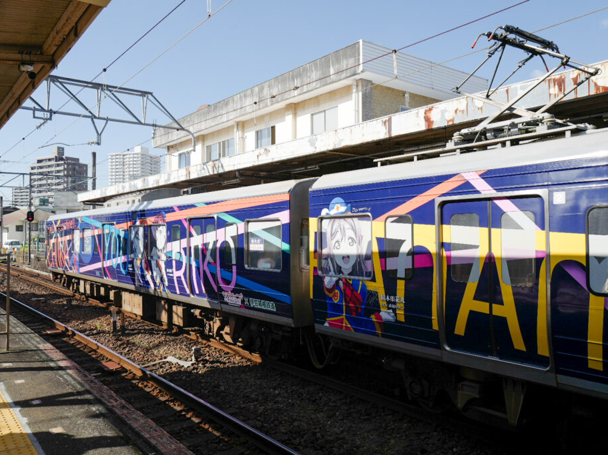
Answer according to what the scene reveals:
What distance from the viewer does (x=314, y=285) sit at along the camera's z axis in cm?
803

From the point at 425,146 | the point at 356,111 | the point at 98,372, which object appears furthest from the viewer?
the point at 356,111

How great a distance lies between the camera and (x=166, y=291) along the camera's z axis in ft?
41.0

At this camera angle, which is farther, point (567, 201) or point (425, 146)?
point (425, 146)

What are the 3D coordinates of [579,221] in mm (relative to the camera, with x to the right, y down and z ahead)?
(2632, -58, 4885)

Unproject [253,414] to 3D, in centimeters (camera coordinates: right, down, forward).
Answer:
(-73, 271, 733)

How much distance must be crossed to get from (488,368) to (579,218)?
190cm

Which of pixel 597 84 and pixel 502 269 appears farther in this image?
pixel 597 84

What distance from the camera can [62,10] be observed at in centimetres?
605

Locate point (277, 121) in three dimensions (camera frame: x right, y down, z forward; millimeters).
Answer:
(-1333, -5284, 25249)

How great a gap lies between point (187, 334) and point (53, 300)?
8796 mm

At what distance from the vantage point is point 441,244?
6.12 meters

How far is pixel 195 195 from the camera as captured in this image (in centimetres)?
1130

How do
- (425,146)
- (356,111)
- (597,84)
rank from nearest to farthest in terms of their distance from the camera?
(597,84) → (425,146) → (356,111)

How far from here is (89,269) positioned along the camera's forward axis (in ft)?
56.9

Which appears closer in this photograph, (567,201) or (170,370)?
(567,201)

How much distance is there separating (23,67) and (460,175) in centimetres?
601

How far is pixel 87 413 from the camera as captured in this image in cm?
696

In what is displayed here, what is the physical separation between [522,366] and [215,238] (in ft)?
21.8

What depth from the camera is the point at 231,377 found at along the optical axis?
907 cm

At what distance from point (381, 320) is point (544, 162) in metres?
2.91

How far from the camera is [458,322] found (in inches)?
234

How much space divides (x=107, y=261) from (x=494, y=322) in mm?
13089
